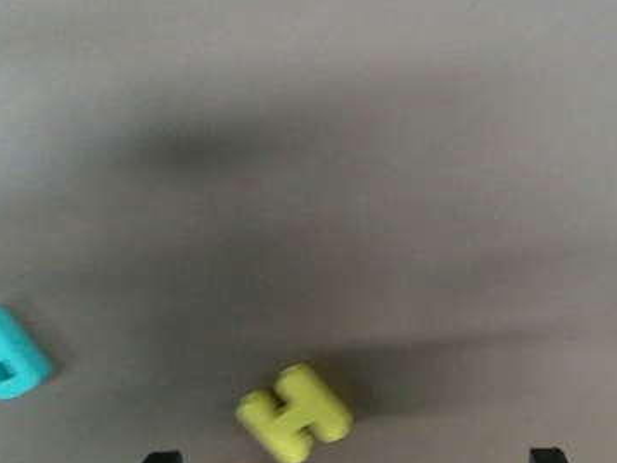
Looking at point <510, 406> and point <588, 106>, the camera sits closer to point <588, 106>.
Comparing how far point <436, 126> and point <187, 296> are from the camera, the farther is point <187, 296>.
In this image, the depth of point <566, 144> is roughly 19.8 cm.
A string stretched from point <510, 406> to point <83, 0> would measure 19.8 cm.
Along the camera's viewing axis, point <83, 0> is 22.0 cm out.
